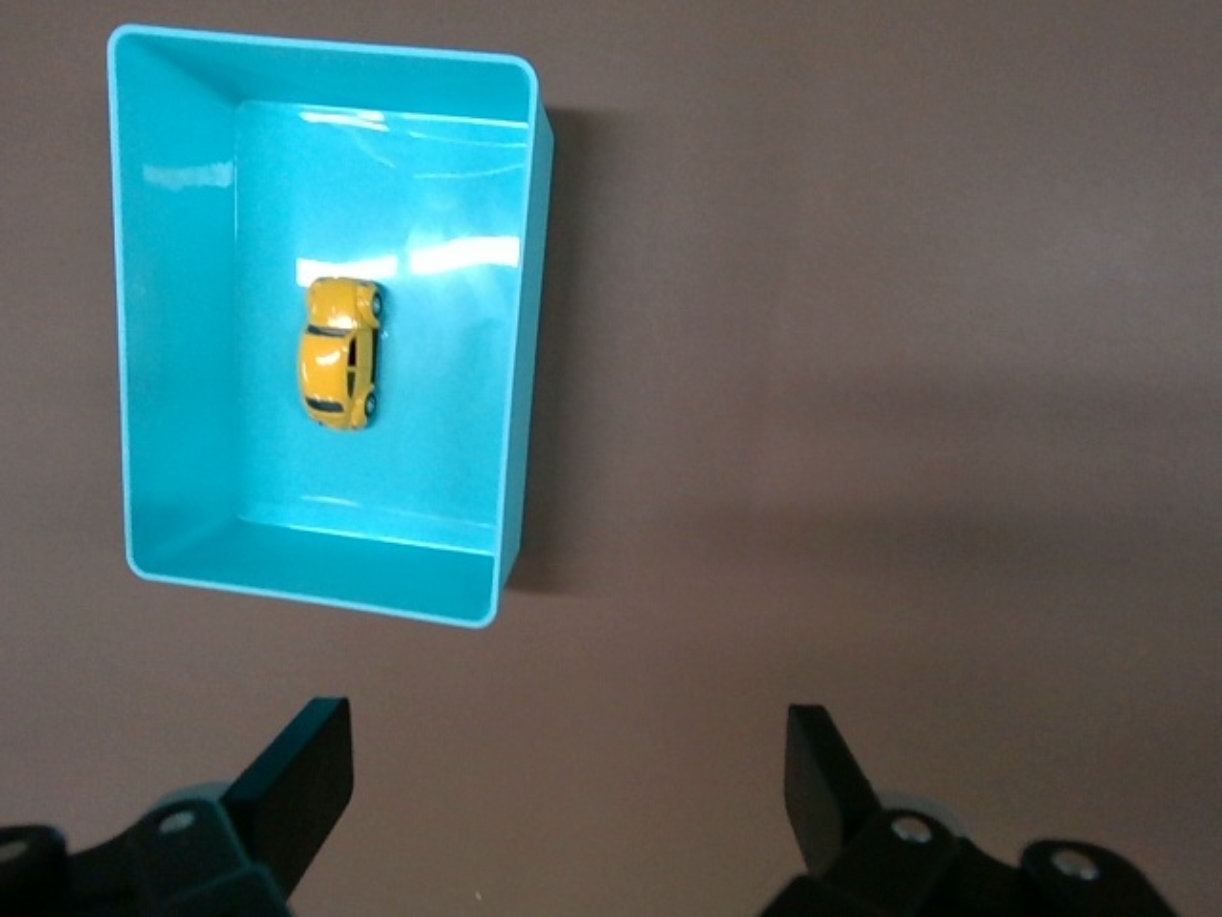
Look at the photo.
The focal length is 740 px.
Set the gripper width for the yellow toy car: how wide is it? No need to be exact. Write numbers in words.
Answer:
five centimetres
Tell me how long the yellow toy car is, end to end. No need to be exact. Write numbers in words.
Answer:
ten centimetres
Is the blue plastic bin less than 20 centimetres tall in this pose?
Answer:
yep
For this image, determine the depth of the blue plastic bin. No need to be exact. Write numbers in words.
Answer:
fifty centimetres
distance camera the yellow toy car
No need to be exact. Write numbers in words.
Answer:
forty-nine centimetres
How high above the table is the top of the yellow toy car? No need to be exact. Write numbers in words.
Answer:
three centimetres
